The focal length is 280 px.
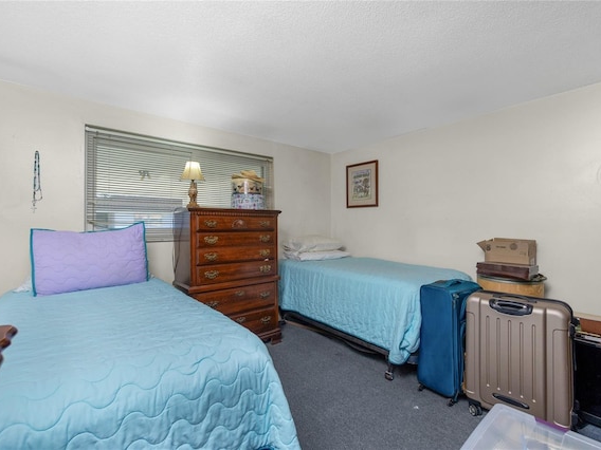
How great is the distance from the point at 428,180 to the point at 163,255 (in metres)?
2.86

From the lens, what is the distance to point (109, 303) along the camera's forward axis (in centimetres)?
154

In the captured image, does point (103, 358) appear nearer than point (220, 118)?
Yes

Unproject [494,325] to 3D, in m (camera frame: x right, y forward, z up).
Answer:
(1.20, 1.71, -0.62)

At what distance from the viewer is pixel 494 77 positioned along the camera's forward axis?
199 centimetres

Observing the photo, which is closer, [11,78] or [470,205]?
[11,78]

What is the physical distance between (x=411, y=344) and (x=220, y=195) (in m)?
2.38

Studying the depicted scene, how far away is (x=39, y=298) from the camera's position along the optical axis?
170 cm

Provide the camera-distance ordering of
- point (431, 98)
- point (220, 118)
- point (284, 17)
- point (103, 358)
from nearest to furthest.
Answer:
point (103, 358) < point (284, 17) < point (431, 98) < point (220, 118)

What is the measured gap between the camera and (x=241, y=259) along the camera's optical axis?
8.55ft

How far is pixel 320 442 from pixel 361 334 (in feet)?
3.26

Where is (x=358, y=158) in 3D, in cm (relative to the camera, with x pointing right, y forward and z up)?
(79, 384, 90)

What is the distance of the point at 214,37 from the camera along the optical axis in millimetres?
1612

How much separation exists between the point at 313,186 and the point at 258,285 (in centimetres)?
182

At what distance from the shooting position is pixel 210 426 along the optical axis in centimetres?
94

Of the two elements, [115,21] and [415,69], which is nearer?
[115,21]

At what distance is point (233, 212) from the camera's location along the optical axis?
2.58 meters

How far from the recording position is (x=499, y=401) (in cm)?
165

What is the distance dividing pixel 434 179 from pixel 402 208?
487mm

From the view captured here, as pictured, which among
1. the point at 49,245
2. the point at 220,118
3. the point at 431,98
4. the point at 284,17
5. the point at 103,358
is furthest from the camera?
the point at 220,118

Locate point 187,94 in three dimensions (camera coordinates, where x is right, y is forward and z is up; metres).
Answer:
(-0.91, 2.32, 1.06)

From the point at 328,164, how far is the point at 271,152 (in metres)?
1.00

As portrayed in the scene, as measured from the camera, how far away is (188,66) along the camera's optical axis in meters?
1.90
